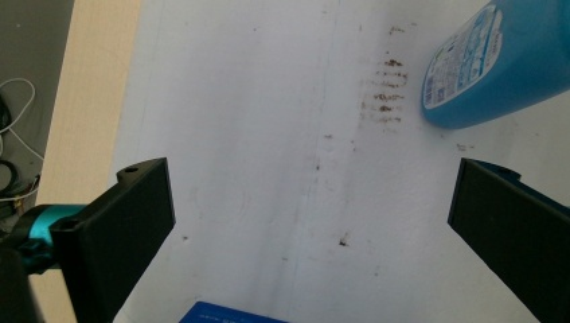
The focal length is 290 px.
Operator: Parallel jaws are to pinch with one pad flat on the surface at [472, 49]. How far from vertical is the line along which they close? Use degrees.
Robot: 89
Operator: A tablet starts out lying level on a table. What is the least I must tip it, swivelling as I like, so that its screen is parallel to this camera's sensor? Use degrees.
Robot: 5
